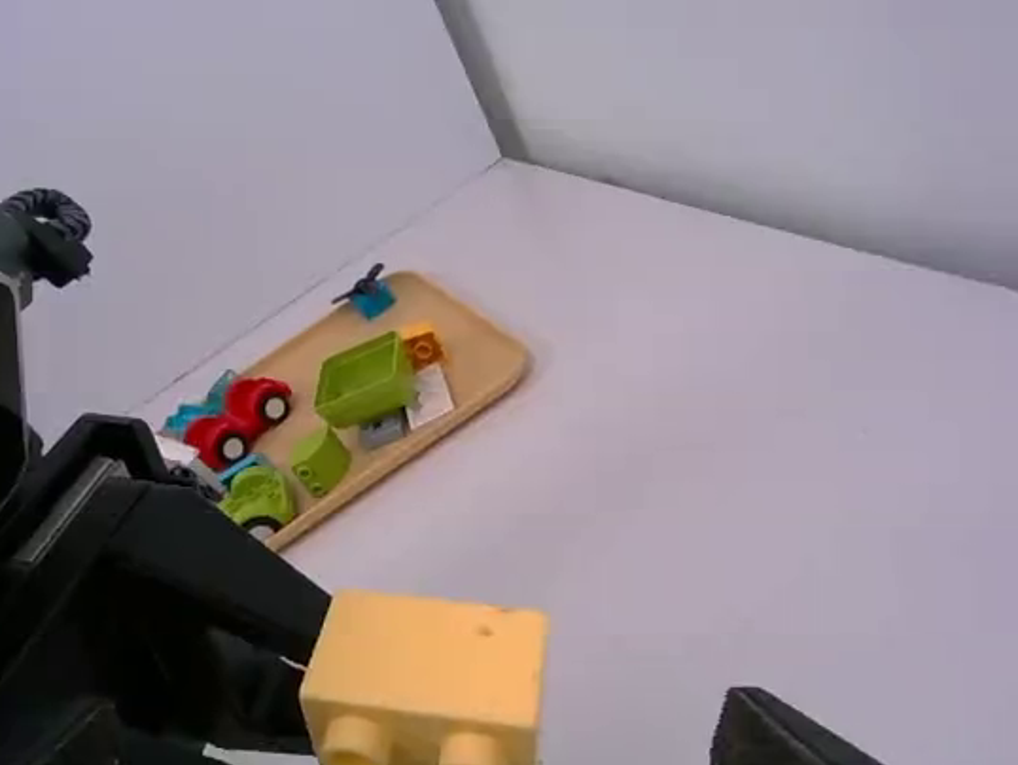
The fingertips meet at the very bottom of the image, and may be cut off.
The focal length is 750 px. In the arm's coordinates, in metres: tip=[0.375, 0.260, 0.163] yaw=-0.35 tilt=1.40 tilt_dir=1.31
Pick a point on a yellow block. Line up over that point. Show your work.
Yellow block: at (424, 669)
Spot straight below the gripper: (431, 744)
Offset right in the picture ≈ 0.001 m
Offset up in the picture ≈ 0.010 m
Picture right, in the arm's axes = (cos(yaw), sin(yaw)) = (cos(-0.35), sin(-0.35)) = (0.939, -0.343)
Picture up, in the arm's axes = (-sin(yaw), cos(yaw)) = (0.343, 0.939)
Move = offset right · picture right + offset up · picture up = 0.001 · (0.939, -0.343) + 0.010 · (0.343, 0.939) = (0.004, 0.009) m
Target = tip + move = (0.375, 0.260) + (0.004, 0.009) = (0.379, 0.269) m
Length of the move = √(0.004² + 0.009²) = 0.010 m
Lined up already (within 0.02 m)? 0.010 < 0.02, so yes
